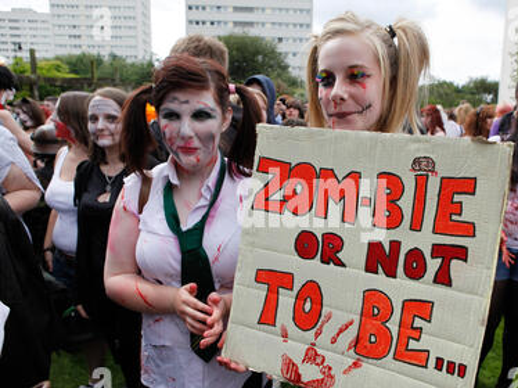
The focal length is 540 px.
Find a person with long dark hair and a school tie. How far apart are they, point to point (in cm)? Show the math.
Person with long dark hair: pixel (184, 237), depth ~ 105.3 cm
School tie: pixel (194, 255), depth ~ 104.5 cm
Offset across the image ~ 4.1 cm
Depth offset = 105.3 - 104.5 = 0.8 cm
Total distance = sqrt(offset across the image**2 + depth offset**2) = sqrt(4.1**2 + 0.8**2) = 4.2 cm
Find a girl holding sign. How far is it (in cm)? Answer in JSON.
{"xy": [363, 101], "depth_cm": 99.0}
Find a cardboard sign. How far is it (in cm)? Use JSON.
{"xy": [370, 266], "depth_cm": 87.0}
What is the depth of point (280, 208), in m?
0.92
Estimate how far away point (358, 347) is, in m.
0.87
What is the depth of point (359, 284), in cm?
87.4
